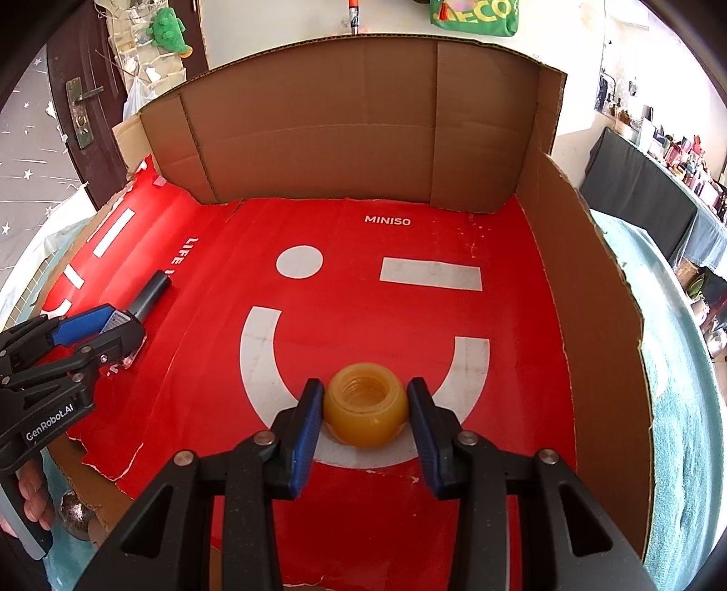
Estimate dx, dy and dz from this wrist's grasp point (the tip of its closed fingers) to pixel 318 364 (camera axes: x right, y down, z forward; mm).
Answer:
(-24, -12, 10)

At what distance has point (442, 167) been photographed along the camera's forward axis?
0.589 ft

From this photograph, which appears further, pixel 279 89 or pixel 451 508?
pixel 279 89

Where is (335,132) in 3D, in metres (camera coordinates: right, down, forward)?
(-0.022, -0.136, 0.173)

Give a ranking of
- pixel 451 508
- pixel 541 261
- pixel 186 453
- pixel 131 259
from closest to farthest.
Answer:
1. pixel 186 453
2. pixel 451 508
3. pixel 541 261
4. pixel 131 259

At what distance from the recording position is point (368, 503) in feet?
0.328

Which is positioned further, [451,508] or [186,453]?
[451,508]

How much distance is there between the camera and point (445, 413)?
3.63 inches

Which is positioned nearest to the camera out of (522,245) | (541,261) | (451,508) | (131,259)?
(451,508)

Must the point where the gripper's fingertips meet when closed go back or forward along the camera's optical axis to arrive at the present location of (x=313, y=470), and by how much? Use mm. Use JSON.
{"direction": "back", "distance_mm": 20}

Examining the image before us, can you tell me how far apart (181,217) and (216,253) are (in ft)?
0.299

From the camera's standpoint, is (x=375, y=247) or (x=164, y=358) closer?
(x=164, y=358)

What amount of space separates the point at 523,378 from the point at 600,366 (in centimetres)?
4.8

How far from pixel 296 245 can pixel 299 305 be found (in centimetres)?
5.6

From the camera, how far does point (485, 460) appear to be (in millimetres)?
62

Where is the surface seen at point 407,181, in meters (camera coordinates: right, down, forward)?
(0.034, -0.105, 0.197)

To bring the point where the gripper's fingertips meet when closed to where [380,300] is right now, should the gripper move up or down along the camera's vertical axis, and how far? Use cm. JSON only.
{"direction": "up", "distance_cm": 4.5}

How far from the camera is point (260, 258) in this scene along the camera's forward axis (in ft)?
0.614

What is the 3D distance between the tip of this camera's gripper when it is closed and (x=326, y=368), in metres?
0.024

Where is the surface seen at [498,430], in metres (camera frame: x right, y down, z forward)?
(0.063, 0.053, 0.112)

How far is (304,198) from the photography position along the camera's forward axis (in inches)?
9.00

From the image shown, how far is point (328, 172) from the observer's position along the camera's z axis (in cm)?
20.4

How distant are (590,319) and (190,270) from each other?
254 millimetres

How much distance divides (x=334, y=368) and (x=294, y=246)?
0.101 m

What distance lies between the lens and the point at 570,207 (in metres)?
0.102

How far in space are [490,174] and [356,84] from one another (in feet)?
0.380

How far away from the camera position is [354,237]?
0.196 m
